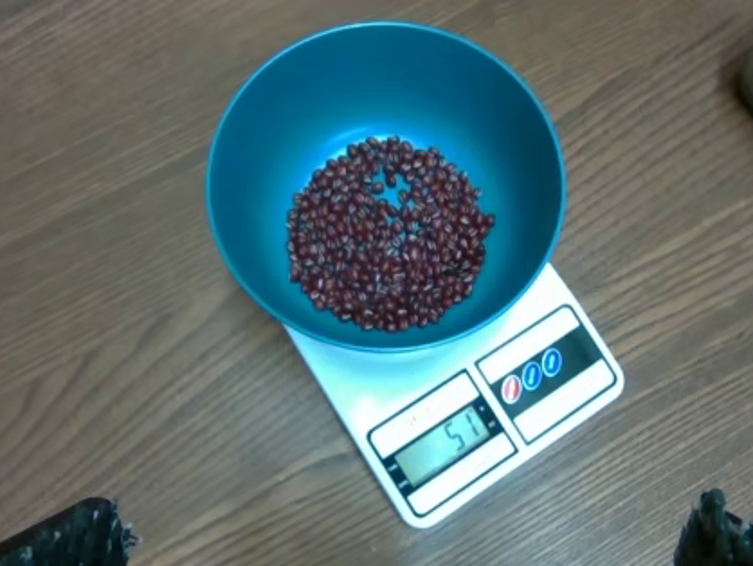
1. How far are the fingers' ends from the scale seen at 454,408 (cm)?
It measures 23.6 centimetres.
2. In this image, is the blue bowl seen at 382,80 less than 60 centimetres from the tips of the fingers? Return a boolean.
true
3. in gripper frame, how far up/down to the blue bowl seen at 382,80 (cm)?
Move the gripper 5.2 centimetres up.
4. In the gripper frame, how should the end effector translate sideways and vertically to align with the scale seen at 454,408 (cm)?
It's 2.5 centimetres right and 11.4 centimetres down.
